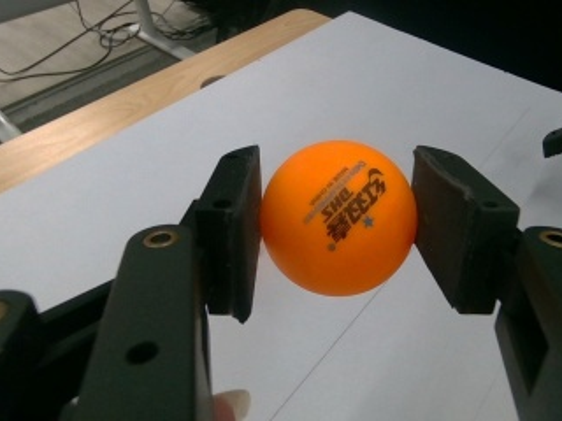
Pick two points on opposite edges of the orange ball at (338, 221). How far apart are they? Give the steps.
Real size ≈ 4.4 cm
Endpoints: (338, 141), (338, 295)
Apparent size = 295 - 141 = 154 px
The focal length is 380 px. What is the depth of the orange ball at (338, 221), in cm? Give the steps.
Depth = focal length · real size / apparent size = 380 · 4.4 / 154 = 10.9 cm
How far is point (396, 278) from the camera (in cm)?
28.7
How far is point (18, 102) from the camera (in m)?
1.538
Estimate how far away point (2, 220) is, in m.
0.310
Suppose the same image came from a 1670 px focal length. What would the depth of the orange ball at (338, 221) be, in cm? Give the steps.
Depth = focal length · real size / apparent size = 1670 · 4.4 / 154 = 47.7 cm
